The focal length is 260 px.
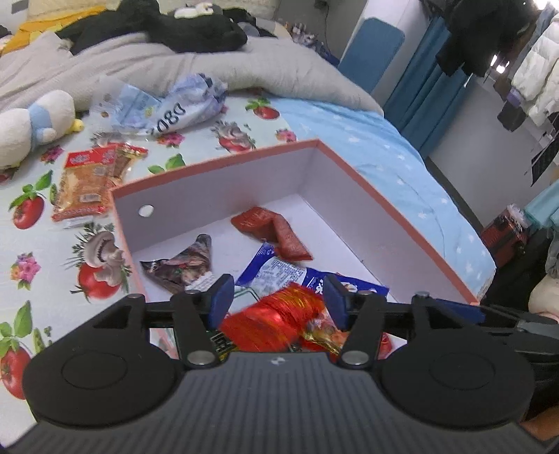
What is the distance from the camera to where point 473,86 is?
1.441m

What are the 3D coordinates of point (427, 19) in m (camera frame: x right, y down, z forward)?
(1.215, -1.637, 1.397)

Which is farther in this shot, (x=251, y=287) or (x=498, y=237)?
(x=498, y=237)

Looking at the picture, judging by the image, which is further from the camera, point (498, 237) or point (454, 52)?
point (498, 237)

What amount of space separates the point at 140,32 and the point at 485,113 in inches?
88.29

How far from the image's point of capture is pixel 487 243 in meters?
1.204

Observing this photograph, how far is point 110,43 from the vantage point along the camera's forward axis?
488mm

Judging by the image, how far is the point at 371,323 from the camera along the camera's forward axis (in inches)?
3.05

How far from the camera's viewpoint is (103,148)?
0.391 metres

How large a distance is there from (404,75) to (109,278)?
2.503 meters

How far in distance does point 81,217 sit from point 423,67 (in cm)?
245.0

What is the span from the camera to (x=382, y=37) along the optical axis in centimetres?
126.8

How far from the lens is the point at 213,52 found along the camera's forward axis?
639mm

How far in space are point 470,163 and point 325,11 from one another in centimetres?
169.3

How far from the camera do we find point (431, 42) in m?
1.521

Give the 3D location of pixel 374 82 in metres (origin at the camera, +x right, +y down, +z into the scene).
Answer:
(0.606, -0.865, 1.420)

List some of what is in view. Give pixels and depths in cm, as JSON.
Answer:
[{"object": "pink box", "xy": [224, 182], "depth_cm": 33.9}]

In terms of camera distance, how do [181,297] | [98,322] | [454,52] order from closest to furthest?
[98,322] < [181,297] < [454,52]
